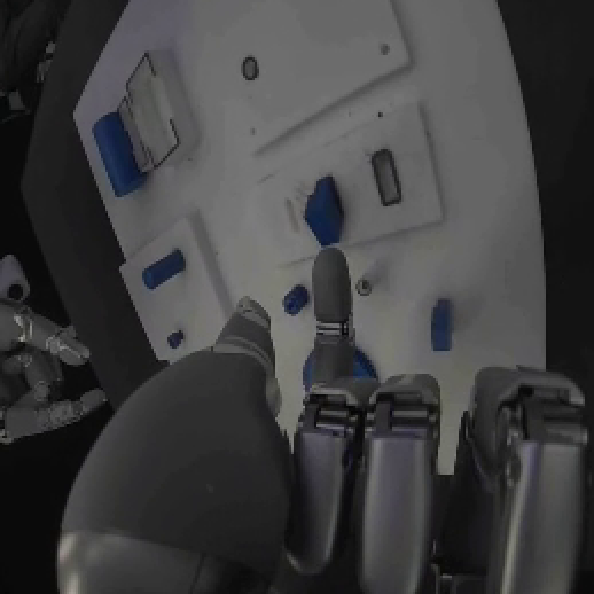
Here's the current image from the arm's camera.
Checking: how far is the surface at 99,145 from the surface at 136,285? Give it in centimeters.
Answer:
About 12.6 centimeters
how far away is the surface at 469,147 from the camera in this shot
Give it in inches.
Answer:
About 5.7 inches
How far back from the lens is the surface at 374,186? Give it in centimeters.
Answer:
About 16.8 centimeters
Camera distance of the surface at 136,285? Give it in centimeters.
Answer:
About 31.1 centimeters
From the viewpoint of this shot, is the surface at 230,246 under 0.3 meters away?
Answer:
Yep
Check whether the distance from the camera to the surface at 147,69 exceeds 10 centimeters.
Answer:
Yep
